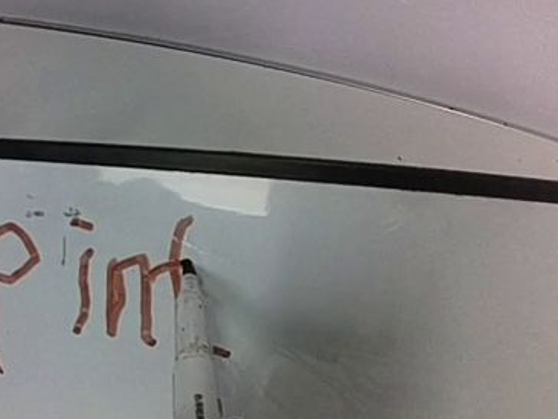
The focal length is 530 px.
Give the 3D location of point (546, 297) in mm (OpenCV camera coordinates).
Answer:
(78, 25, 138)

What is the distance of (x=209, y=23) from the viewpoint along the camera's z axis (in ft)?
1.947

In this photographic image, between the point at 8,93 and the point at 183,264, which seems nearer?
the point at 183,264

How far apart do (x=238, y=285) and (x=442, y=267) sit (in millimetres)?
55

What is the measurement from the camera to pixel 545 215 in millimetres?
131

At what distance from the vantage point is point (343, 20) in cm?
53.2

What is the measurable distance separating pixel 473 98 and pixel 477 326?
0.453 metres

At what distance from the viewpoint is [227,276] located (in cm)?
13.6

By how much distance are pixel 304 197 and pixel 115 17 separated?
604mm

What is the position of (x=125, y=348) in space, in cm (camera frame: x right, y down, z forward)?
(-4.3, 4.0, 14.2)

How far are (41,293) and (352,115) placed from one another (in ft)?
1.337

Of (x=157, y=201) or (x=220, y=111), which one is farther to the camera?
(x=220, y=111)

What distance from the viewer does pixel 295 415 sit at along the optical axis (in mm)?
146

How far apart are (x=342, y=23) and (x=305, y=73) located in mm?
75

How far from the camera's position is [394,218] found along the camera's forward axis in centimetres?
13.2

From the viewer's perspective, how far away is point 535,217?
132mm

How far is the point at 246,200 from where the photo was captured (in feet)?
0.431

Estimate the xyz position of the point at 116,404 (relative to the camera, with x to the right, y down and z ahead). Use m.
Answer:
(-0.048, 0.060, 0.146)

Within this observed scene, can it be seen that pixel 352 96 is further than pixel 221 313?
Yes

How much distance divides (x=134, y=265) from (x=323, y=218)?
0.051m

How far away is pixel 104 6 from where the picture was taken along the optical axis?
62.9 cm
